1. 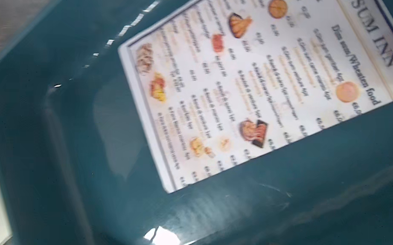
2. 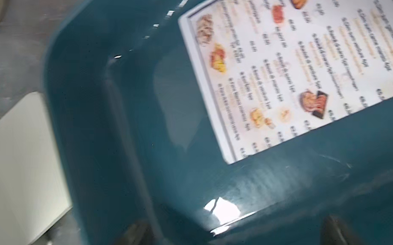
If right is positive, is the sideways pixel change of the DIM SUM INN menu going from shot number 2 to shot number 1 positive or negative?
negative
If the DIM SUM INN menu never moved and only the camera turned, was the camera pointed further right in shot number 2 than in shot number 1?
no
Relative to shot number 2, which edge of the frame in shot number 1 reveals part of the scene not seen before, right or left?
right
